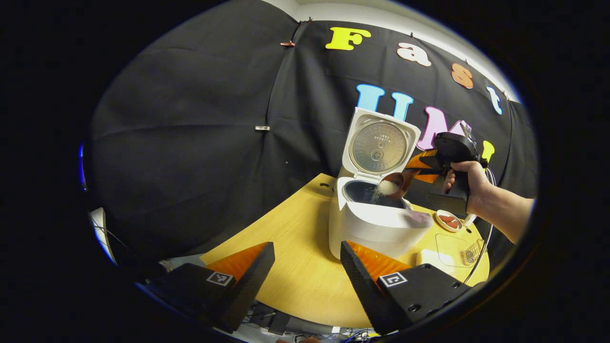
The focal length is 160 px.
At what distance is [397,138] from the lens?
419 mm

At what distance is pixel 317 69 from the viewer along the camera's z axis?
706 millimetres

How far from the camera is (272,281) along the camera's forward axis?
247mm

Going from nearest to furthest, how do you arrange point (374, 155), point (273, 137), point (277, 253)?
point (277, 253)
point (374, 155)
point (273, 137)

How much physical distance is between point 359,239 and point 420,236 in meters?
0.148

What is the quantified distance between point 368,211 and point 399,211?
0.266 feet

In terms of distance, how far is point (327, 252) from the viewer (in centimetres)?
36.1

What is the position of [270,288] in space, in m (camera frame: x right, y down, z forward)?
(-0.076, 0.270, 0.229)

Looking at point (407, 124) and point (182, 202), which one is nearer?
point (407, 124)

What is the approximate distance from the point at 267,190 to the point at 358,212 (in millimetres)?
849

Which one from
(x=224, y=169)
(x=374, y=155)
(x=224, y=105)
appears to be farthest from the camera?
(x=224, y=169)

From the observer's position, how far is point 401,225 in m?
0.247

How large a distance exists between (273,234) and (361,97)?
0.828 m

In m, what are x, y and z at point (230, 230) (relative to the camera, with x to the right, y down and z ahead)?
(-0.524, 0.432, 0.892)

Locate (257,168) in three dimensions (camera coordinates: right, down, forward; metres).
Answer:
(-0.325, -0.049, 0.953)

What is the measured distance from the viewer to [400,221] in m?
0.256

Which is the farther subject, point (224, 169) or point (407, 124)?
point (224, 169)

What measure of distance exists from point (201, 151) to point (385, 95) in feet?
3.204

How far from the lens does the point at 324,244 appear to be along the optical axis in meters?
0.390

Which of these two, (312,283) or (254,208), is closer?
(312,283)

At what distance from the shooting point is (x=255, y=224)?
1.363ft

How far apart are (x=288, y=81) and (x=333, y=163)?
0.651m

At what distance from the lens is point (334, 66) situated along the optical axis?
2.191ft
